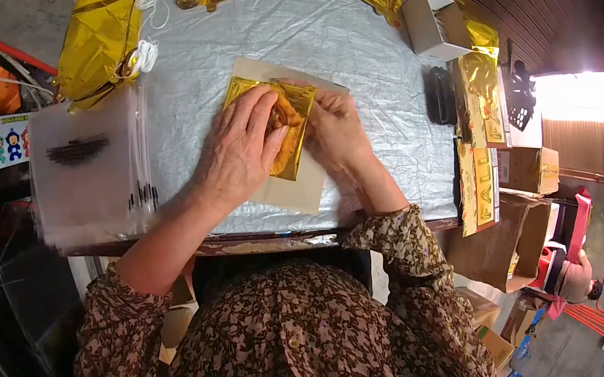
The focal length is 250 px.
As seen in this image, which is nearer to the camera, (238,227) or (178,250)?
(178,250)

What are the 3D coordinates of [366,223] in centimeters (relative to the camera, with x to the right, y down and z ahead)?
(8.6, 4.6, 32.0)

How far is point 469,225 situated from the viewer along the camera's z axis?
42.0cm

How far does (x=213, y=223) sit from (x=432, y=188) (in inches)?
14.72

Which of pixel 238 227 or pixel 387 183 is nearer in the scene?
pixel 387 183

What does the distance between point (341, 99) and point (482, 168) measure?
0.379 metres

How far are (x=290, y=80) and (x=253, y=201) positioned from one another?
174 mm

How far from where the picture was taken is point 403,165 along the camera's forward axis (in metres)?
0.392

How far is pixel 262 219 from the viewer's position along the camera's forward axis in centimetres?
33.6

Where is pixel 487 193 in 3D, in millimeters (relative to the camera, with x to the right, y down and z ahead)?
(415, 7, 438)

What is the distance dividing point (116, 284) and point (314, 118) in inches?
12.31

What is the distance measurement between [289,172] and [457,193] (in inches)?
13.40

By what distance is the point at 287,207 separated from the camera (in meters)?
0.346

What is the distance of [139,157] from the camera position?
280 mm

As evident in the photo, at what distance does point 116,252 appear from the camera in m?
0.265

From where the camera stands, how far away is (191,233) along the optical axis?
0.874 feet

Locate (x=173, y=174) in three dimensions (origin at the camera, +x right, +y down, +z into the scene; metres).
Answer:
(-0.173, -0.020, 0.303)

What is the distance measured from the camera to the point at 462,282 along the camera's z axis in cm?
159.6

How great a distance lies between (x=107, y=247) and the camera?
0.860 ft

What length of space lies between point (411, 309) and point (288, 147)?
269 millimetres
